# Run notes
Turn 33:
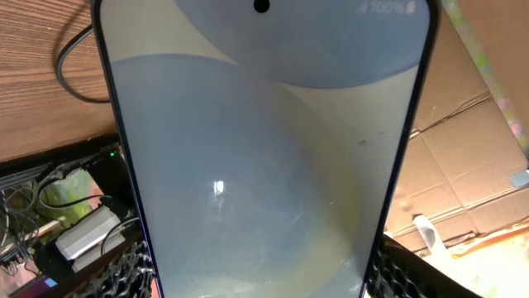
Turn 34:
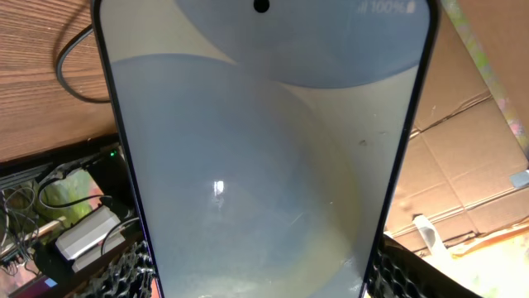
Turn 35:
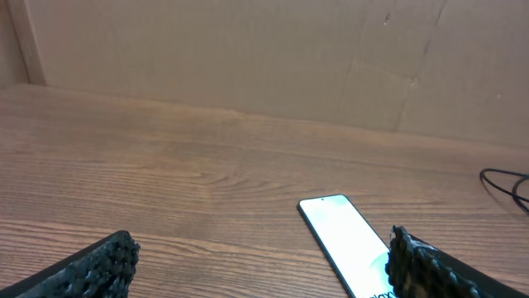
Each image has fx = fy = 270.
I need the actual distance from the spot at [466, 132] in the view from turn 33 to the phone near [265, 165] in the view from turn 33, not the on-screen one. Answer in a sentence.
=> Measured in 3D, the distance from the spot at [466, 132] in the view from turn 33 to the phone near [265, 165] in the view from turn 33 is 965mm.
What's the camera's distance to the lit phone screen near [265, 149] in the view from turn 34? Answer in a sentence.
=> Measured from the camera, the lit phone screen near [265, 149] in the view from turn 34 is 71mm away.
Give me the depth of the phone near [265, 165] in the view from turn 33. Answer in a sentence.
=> Along the camera's viewing axis, the phone near [265, 165] in the view from turn 33 is 73mm out.
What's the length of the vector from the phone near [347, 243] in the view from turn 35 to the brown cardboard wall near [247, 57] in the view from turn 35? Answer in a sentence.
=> The direct distance between the phone near [347, 243] in the view from turn 35 and the brown cardboard wall near [247, 57] in the view from turn 35 works out to 417mm.
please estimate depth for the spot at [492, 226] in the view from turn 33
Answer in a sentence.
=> The spot at [492, 226] in the view from turn 33 lies at roughly 858mm from the camera.
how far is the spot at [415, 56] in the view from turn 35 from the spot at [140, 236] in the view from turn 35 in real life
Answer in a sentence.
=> In the real scene, the spot at [140, 236] in the view from turn 35 and the spot at [415, 56] in the view from turn 35 are separated by 591mm, point to point.
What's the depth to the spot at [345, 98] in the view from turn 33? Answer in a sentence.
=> The camera depth at the spot at [345, 98] in the view from turn 33 is 65mm.
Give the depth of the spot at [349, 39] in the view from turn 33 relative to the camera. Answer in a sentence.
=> The camera sees the spot at [349, 39] in the view from turn 33 at a depth of 59mm.
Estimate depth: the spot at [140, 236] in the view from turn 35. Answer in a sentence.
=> Measured from the camera, the spot at [140, 236] in the view from turn 35 is 290mm away.
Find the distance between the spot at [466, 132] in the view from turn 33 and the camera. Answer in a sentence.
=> Seen from the camera, the spot at [466, 132] in the view from turn 33 lies at a depth of 815mm.
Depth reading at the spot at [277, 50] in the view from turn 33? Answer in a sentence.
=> In camera coordinates, the spot at [277, 50] in the view from turn 33 has a depth of 60mm.
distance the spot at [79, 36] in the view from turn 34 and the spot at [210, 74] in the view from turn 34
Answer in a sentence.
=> The segment joining the spot at [79, 36] in the view from turn 34 and the spot at [210, 74] in the view from turn 34 has a length of 225mm.
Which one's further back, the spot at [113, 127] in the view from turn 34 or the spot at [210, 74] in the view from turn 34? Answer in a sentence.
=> Of the spot at [113, 127] in the view from turn 34 and the spot at [210, 74] in the view from turn 34, the one sitting further away is the spot at [113, 127] in the view from turn 34.
